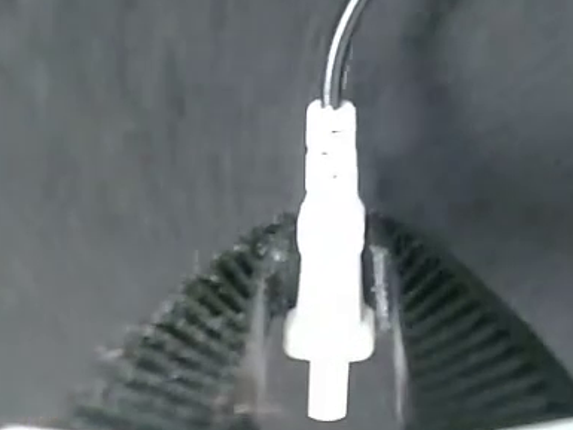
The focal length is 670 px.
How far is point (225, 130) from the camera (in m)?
0.135
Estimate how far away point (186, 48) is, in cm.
12.7
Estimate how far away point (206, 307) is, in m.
0.103
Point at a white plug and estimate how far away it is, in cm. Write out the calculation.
Position in the image: (328, 329)
Edge pixels: (329, 107), (329, 420)
Span in the image = 420 - 107 = 313 px
Physical span ~ 5.6 cm
Distance from the camera = focal length * physical span / span in the image = 670 * 5.6 / 313 = 12.0 cm
